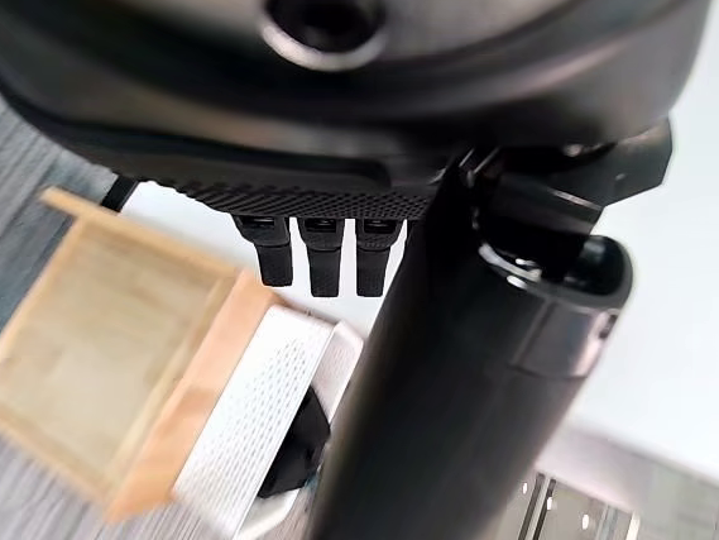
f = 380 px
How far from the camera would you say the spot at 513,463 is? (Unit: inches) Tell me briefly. The spot at 513,463 is at a depth of 2.7 inches.
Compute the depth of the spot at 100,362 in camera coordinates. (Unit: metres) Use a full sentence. The distance from the camera to the spot at 100,362 is 0.614 metres.
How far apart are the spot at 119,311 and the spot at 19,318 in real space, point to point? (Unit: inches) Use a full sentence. In the real scene, the spot at 119,311 and the spot at 19,318 are separated by 8.0 inches, point to point.
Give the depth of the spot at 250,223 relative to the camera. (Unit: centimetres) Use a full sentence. The distance between the lens and the spot at 250,223 is 12.5 centimetres.
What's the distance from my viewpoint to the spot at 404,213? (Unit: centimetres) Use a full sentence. Looking through the camera, the spot at 404,213 is about 9.7 centimetres away.
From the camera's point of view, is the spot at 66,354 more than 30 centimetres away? yes
